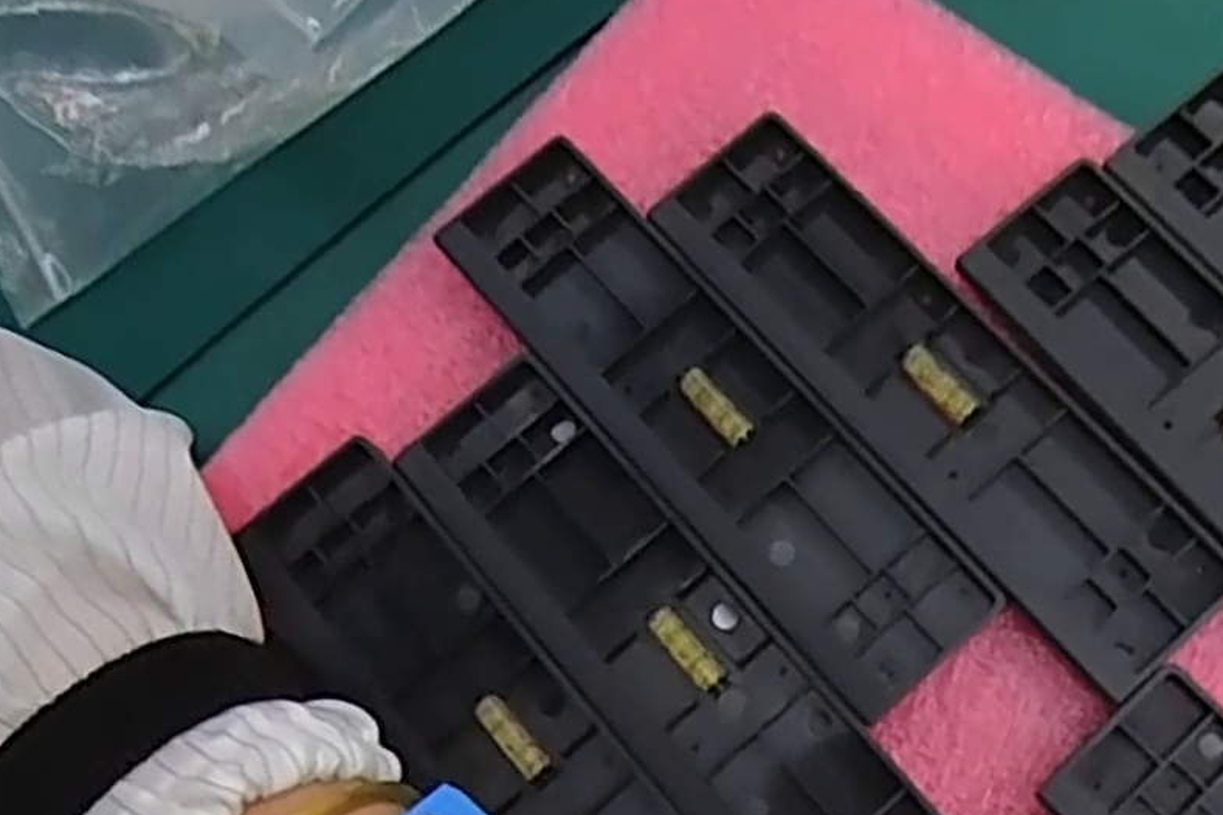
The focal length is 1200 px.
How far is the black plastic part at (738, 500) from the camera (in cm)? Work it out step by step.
Edges: (490, 192), (933, 661)
Physical span: about 15.2 cm
Span in the image = sqrt((933 - 490)^2 + (661 - 192)^2) = 645 px
Distance = focal length * physical span / span in the image = 1200 * 15.2 / 645 = 28.3 cm
